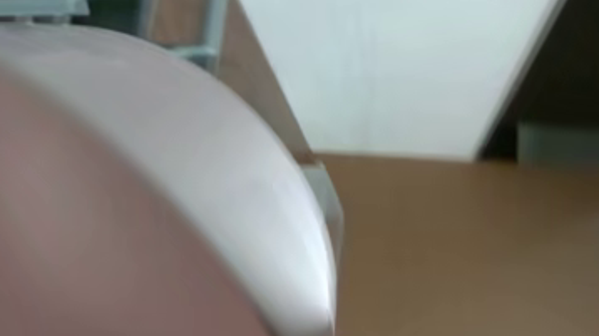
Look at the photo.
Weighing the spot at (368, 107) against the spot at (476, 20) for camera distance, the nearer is the spot at (476, 20).
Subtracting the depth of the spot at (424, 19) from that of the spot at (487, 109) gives 27.2 cm.
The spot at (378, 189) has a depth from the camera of 123.4 cm.
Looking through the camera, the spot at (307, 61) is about 80.9 cm away.
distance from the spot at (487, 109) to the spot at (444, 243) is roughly 35.2 cm
